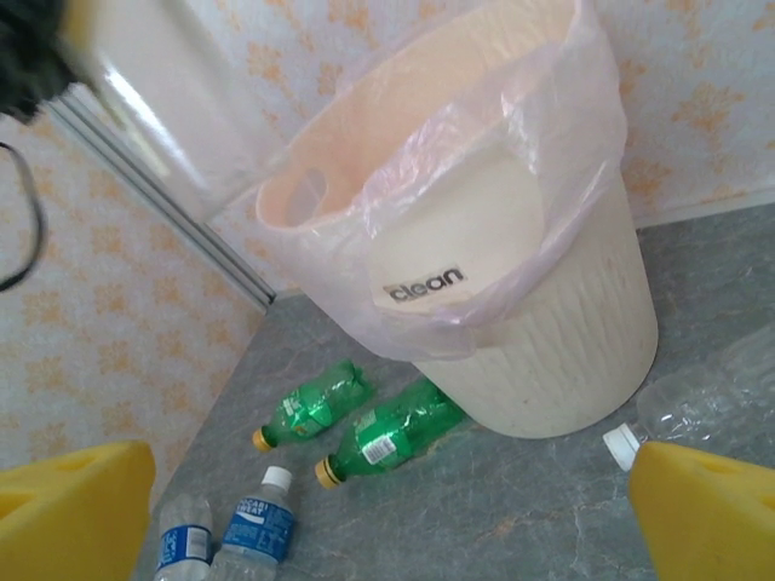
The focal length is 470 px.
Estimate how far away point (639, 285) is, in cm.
37.9
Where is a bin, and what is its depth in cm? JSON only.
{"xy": [569, 351], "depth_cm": 34.6}
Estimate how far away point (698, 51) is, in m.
0.43
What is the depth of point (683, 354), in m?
0.41
